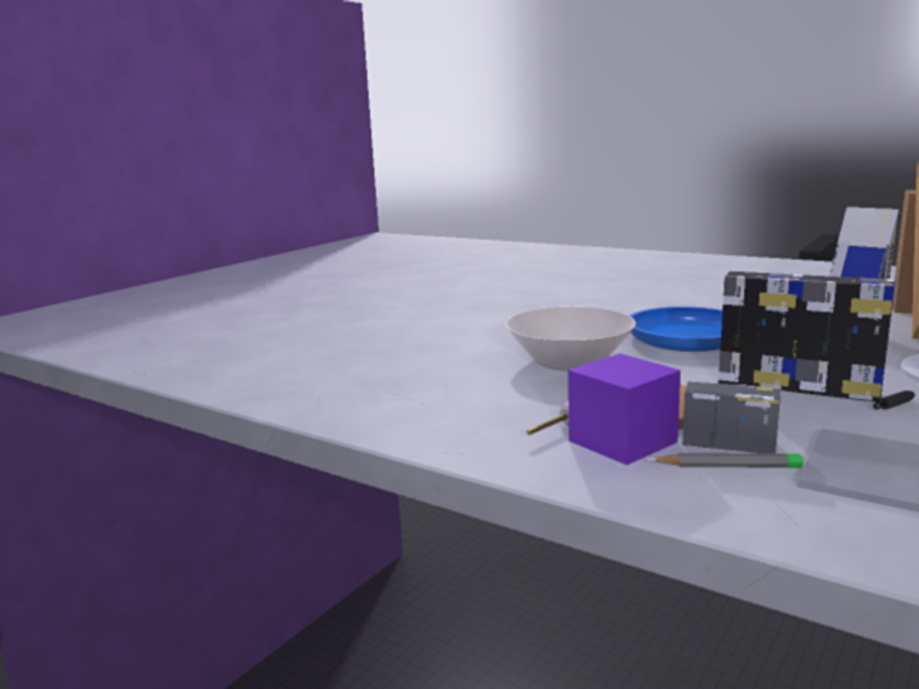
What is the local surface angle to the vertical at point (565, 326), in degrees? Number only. 39
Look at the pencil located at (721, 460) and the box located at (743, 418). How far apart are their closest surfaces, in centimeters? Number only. 1.3
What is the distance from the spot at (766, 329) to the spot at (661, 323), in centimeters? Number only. 20.6
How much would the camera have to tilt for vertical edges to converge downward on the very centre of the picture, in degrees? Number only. 73
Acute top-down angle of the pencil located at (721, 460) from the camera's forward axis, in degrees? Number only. 83
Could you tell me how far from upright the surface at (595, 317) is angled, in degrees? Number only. 34
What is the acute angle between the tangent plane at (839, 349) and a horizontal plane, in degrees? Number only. 90
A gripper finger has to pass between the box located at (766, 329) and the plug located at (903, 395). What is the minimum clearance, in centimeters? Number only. 0.4
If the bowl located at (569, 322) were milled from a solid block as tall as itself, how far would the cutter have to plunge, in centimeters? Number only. 3.6
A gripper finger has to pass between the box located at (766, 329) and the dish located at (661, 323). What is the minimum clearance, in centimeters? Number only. 5.3
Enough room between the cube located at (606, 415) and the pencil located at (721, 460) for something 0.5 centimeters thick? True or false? true
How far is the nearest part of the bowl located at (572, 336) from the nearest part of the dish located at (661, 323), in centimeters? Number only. 2.4
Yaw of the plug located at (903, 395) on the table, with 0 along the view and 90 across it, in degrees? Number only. 62
